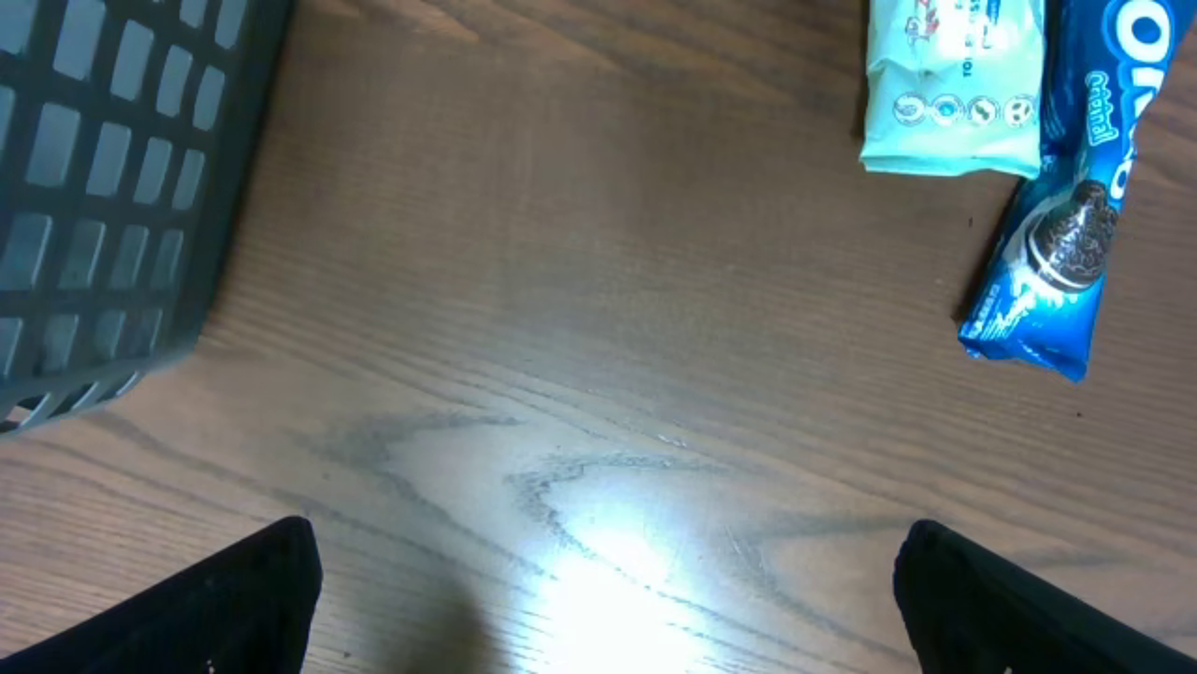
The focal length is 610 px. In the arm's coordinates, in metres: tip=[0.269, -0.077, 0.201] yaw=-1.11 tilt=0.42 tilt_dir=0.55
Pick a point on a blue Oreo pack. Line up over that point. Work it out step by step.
Blue Oreo pack: pixel (1115, 40)
Going straight down, the gripper lands at: (615, 389)
Error right in the picture ≈ 0.201 m
Error up in the picture ≈ 0.151 m
Picture right, in the arm's axes = (cos(yaw), sin(yaw)) = (cos(-1.11), sin(-1.11)) = (0.445, -0.896)
Picture up, in the arm's axes = (-sin(yaw), cos(yaw)) = (0.896, 0.445)
Move = error right · picture right + error up · picture up = 0.201 · (0.445, -0.896) + 0.151 · (0.896, 0.445) = (0.225, -0.113) m
Goal = tip + move = (0.269, -0.077) + (0.225, -0.113) = (0.494, -0.190) m
Length of the move = √(0.225² + (-0.113)²) = 0.252 m
Lined up before the move (within 0.02 m)? 0.252 ≥ 0.02, so no
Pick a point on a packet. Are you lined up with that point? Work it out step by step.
Packet: pixel (954, 68)
Going straight down, the gripper lands at: (615, 389)
Error right in the picture ≈ 0.144 m
Error up in the picture ≈ 0.145 m
Picture right, in the arm's axes = (cos(yaw), sin(yaw)) = (cos(-1.11), sin(-1.11)) = (0.445, -0.896)
Picture up, in the arm's axes = (-sin(yaw), cos(yaw)) = (0.896, 0.445)
Move = error right · picture right + error up · picture up = 0.144 · (0.445, -0.896) + 0.145 · (0.896, 0.445) = (0.194, -0.064) m
Goal = tip + move = (0.269, -0.077) + (0.194, -0.064) = (0.463, -0.141) m
Length of the move = √(0.194² + (-0.064)²) = 0.204 m
Lined up (within 0.02 m)? 0.204 ≥ 0.02, so no
